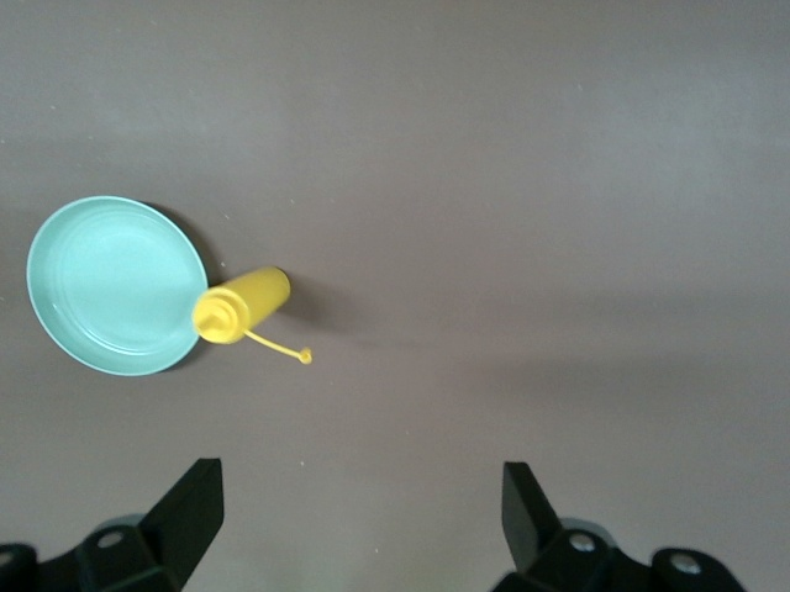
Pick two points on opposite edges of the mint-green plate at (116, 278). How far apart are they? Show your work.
Actual span ≈ 19.6 cm
Opposite edges: (100, 370), (129, 200)
Span in pixels = sqrt((129 - 100)^2 + (370 - 200)^2) = 172 px
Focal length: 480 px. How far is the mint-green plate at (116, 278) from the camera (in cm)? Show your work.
Distance = focal length * actual span / span in pixels = 480 * 19.6 / 172 = 54.7 cm
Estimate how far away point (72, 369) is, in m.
0.562
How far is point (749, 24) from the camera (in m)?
0.456
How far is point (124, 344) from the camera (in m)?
0.542
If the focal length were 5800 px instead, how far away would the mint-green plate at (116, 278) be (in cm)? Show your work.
Distance = focal length * actual span / span in pixels = 5800 * 19.6 / 172 = 660.9 cm
